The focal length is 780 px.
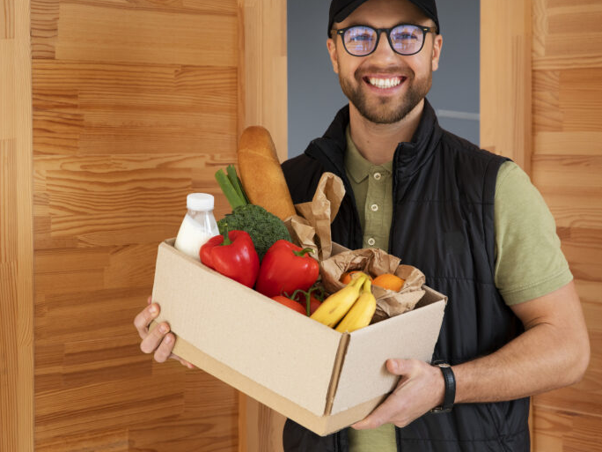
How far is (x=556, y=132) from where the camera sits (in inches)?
84.6

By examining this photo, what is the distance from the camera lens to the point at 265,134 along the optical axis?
1.54 m

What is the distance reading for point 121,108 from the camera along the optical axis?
1865 millimetres

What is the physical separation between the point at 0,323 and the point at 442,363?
0.99m

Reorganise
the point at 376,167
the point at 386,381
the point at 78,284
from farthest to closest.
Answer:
the point at 78,284 > the point at 376,167 > the point at 386,381

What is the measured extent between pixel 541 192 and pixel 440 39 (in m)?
0.77

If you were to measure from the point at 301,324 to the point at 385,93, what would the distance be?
1.89ft

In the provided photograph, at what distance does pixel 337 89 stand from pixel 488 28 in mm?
530

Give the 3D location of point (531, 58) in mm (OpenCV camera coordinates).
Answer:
(644, -468, 2162)

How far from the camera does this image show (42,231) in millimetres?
1772

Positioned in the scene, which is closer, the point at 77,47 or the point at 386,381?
the point at 386,381

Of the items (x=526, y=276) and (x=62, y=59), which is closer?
(x=526, y=276)

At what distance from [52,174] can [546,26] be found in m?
1.36

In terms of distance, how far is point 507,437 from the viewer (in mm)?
1387

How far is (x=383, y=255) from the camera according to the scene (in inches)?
48.6

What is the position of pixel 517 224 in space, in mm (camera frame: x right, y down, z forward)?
(384, -3, 1363)

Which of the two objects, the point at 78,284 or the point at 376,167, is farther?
the point at 78,284

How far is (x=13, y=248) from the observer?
1.73 metres

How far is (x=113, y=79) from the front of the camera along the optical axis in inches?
72.7

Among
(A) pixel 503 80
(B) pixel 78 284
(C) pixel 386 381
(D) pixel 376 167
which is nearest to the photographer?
(C) pixel 386 381

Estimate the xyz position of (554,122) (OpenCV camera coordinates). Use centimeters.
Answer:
(71, -29, 215)

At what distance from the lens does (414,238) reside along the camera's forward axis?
4.61 ft

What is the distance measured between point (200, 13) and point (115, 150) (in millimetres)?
408
